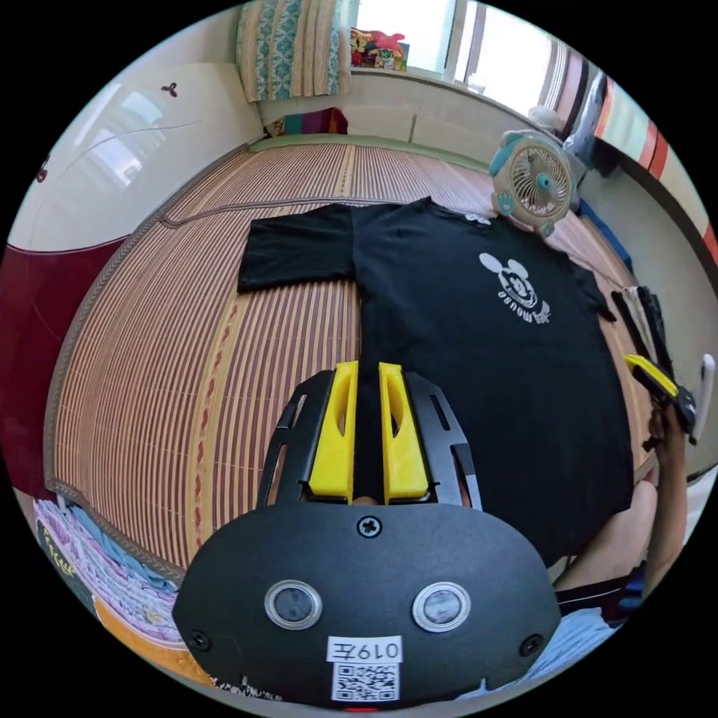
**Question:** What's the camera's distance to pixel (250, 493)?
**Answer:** 20.9cm

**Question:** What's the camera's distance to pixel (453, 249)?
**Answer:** 39.7cm

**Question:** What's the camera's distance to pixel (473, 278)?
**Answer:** 36.3cm

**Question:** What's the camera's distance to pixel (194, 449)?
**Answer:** 22.3cm

